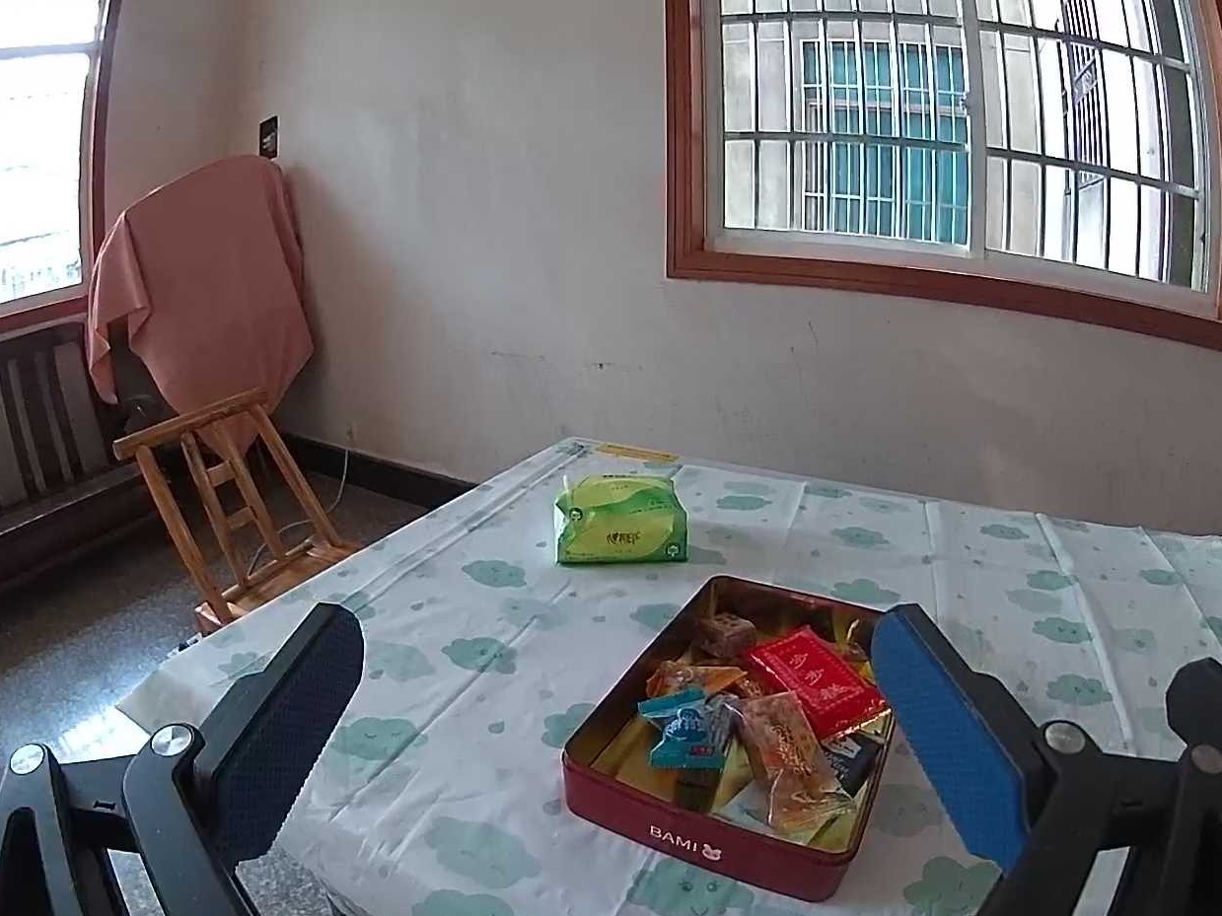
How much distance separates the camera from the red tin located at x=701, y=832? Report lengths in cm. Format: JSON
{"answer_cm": 26.7}
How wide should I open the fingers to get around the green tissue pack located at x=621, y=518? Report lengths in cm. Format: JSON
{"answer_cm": 13.2}
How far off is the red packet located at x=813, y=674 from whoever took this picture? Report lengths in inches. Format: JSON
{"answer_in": 15.5}
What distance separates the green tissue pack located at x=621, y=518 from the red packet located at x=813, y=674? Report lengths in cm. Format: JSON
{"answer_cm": 26.9}
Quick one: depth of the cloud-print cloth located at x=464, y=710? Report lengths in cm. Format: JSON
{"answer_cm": 40.5}
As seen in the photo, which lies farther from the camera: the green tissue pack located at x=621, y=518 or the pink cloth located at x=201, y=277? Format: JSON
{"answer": "pink cloth"}
